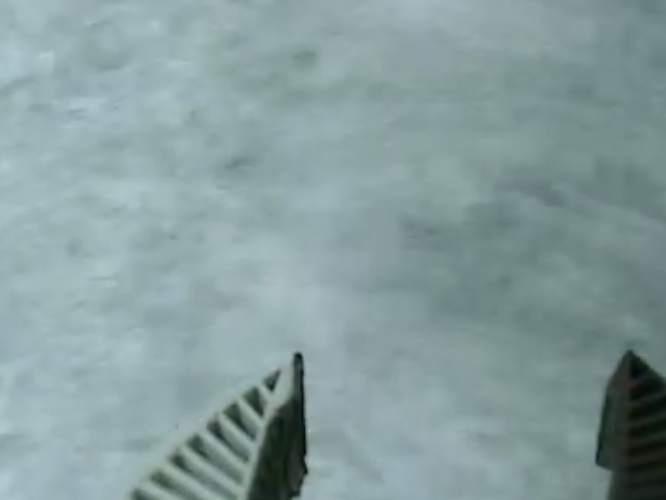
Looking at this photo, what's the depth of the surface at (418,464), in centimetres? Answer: 17.9 cm.
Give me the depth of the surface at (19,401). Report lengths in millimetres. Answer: About 187 mm.
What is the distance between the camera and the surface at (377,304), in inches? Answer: About 7.1 in from the camera.
